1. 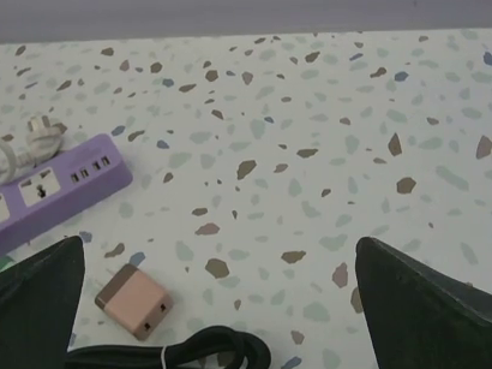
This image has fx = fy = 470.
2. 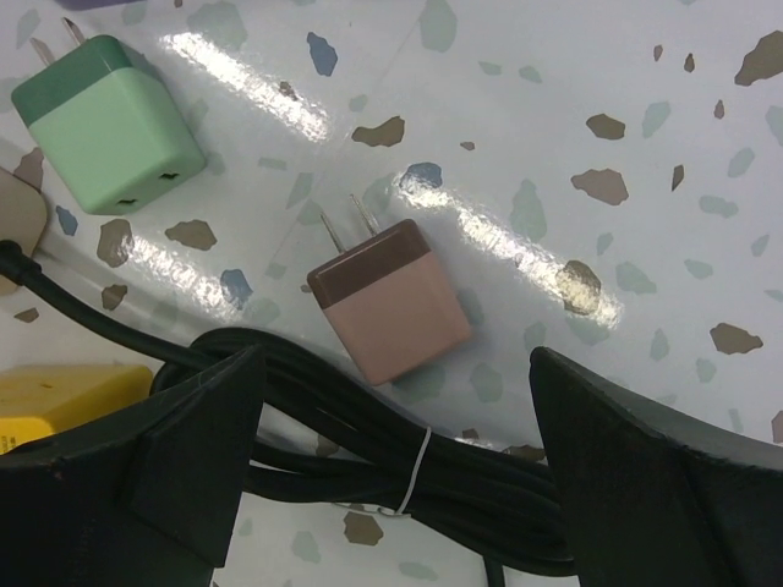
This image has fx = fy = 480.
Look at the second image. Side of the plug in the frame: left.
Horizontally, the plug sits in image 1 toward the left.
